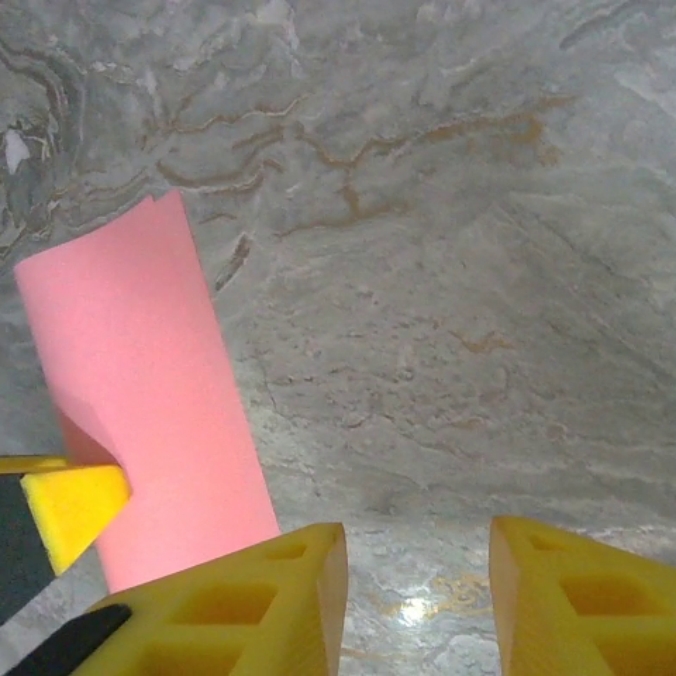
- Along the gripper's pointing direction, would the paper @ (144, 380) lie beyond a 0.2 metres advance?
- nope
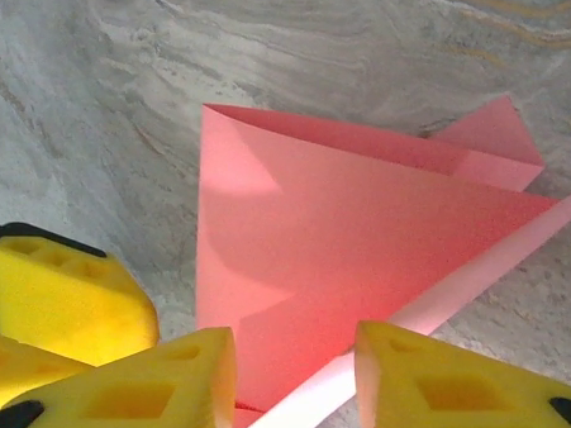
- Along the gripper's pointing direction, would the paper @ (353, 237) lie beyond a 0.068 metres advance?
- nope
